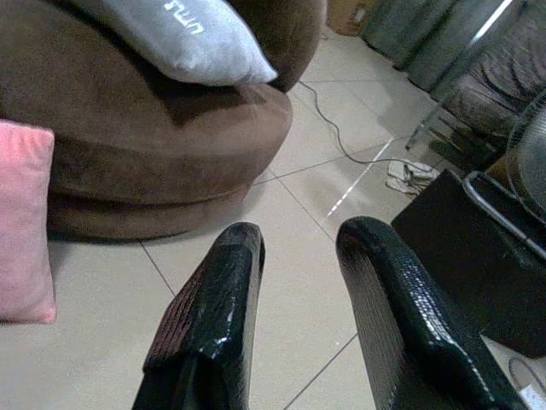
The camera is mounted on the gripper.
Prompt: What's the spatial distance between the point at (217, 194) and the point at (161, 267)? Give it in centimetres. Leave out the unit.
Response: 23.2

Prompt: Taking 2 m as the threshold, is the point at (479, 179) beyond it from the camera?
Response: No

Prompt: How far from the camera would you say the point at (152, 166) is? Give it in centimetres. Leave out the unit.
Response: 64.4

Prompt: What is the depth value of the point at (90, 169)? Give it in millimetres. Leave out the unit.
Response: 615

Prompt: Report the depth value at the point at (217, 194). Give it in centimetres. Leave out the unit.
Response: 82.2

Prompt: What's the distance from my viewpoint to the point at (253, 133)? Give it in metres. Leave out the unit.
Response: 0.754

